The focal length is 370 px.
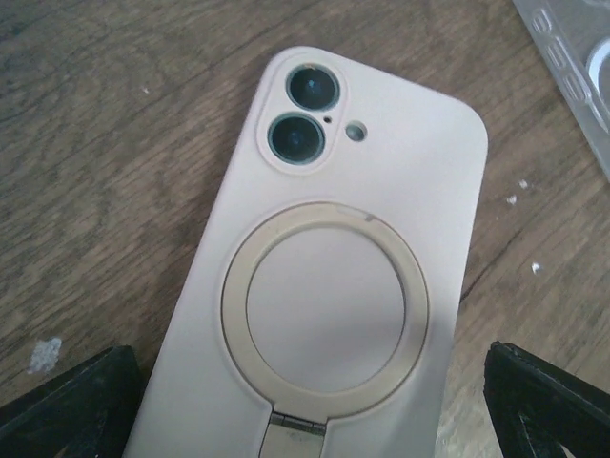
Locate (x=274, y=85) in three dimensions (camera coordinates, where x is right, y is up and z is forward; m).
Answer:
(-0.010, 0.043, 0.110)

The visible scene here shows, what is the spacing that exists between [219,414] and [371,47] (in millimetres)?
128

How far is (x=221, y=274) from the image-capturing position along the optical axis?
97 millimetres

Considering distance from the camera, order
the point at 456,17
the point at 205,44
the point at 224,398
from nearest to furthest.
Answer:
the point at 224,398
the point at 205,44
the point at 456,17

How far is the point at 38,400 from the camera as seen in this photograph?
6.5cm

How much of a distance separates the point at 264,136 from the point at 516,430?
95 millimetres

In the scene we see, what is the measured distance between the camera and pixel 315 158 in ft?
0.354

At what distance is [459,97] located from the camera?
138 millimetres

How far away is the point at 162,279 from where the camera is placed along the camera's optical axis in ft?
0.346

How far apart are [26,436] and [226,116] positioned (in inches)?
3.70

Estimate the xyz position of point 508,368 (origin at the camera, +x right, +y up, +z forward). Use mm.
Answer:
(45, -30, 83)

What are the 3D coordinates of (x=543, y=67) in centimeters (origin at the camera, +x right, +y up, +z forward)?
(9.4, 6.6, 14.8)

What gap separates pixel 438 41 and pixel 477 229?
0.074m

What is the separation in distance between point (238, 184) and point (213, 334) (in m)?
0.040

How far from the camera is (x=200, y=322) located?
94 mm

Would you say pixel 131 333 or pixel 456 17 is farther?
pixel 456 17

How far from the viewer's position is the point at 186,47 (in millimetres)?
122

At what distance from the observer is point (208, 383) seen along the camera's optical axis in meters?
0.091

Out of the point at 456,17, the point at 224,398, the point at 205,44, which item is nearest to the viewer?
the point at 224,398

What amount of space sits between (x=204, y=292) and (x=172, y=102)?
0.063 m

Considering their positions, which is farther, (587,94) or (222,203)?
(587,94)

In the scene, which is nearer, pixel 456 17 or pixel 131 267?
pixel 131 267

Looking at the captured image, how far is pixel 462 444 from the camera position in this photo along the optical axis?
0.363 ft
